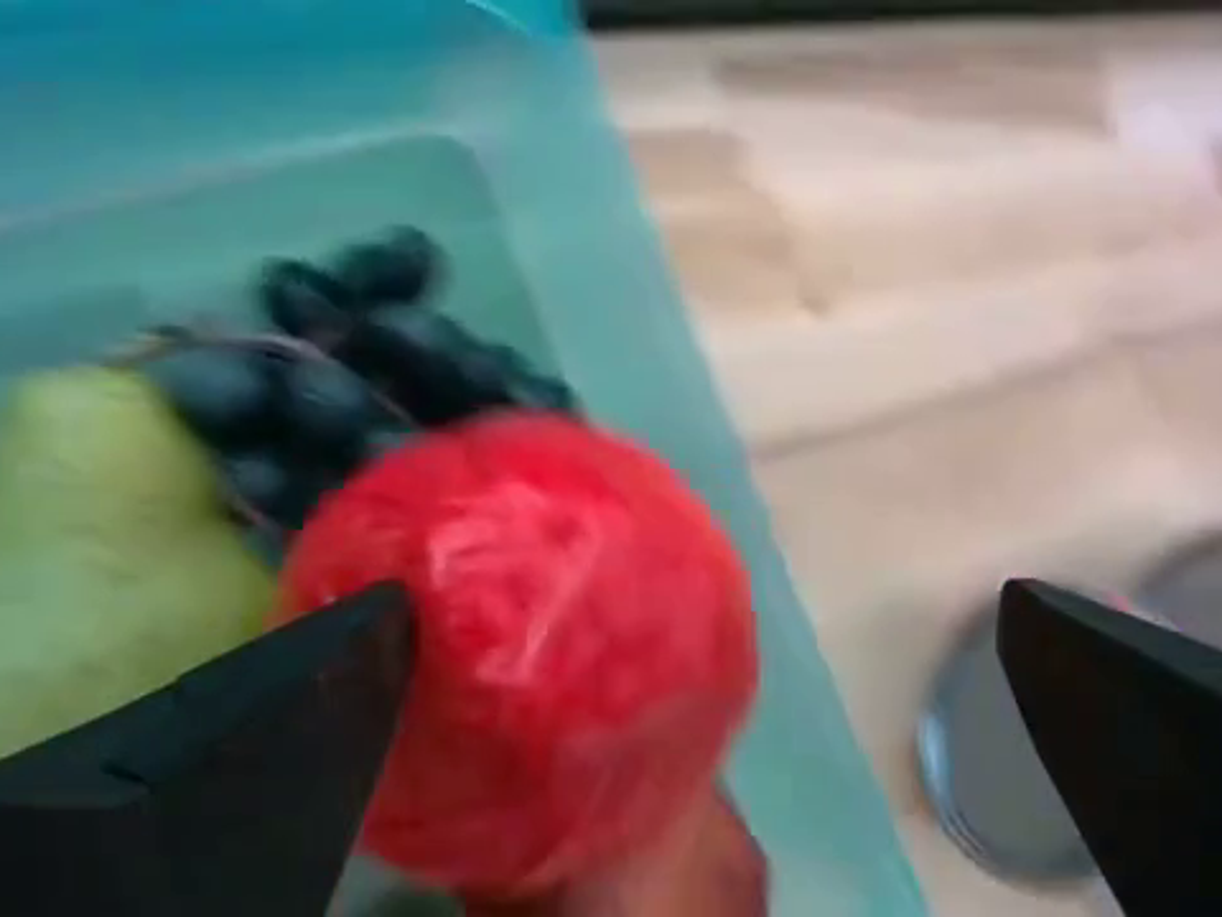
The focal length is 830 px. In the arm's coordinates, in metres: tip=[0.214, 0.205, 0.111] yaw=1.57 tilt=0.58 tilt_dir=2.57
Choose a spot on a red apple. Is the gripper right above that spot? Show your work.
Red apple: at (515, 648)
Where the gripper would land: (661, 605)
Gap right in the picture ≈ -0.023 m
Gap up in the picture ≈ -0.005 m
Picture right, in the arm's axes = (cos(yaw), sin(yaw)) = (cos(1.57), sin(1.57)) = (0.001, 1.000)
Picture up, in the arm's axes = (-sin(yaw), cos(yaw)) = (-1.000, 0.001)
Move = gap right × picture right + gap up × picture up = -0.023 × (0.001, 1.000) + (-0.005) × (-1.000, 0.001) = (0.005, -0.023) m
Goal = tip + move = (0.214, 0.205) + (0.005, -0.023) = (0.219, 0.182) m
Distance to move = √(0.005² + (-0.023)²) = 0.024 m
Lined up (within 0.02 m)? 0.024 ≥ 0.02, so no
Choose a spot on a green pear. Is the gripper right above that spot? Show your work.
Green pear: at (34, 599)
Where the gripper would land: (661, 605)
Gap right in the picture ≈ -0.097 m
Gap up in the picture ≈ 0.001 m
Picture right, in the arm's axes = (cos(yaw), sin(yaw)) = (cos(1.57), sin(1.57)) = (0.001, 1.000)
Picture up, in the arm's axes = (-sin(yaw), cos(yaw)) = (-1.000, 0.001)
Move = gap right × picture right + gap up × picture up = -0.097 × (0.001, 1.000) + 0.001 × (-1.000, 0.001) = (-0.001, -0.097) m
Goal = tip + move = (0.214, 0.205) + (-0.001, -0.097) = (0.213, 0.108) m
Distance to move = √((-0.001)² + (-0.097)²) = 0.097 m
Lined up (within 0.02 m)? 0.097 ≥ 0.02, so no
